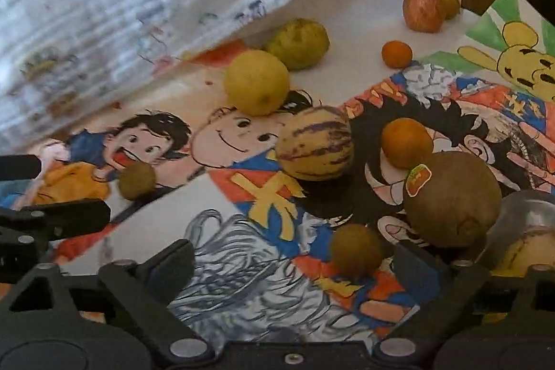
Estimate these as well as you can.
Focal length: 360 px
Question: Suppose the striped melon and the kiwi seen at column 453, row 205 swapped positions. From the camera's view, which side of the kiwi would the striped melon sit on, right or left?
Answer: right

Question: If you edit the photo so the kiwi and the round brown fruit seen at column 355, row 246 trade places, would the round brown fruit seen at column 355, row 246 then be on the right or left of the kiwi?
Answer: right

